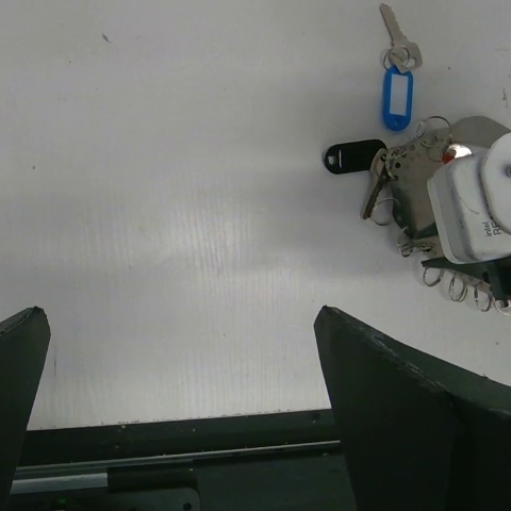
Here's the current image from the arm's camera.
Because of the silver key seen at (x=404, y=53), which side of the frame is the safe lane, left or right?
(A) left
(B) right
A
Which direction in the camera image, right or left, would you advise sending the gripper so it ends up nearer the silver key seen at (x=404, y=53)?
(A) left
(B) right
B
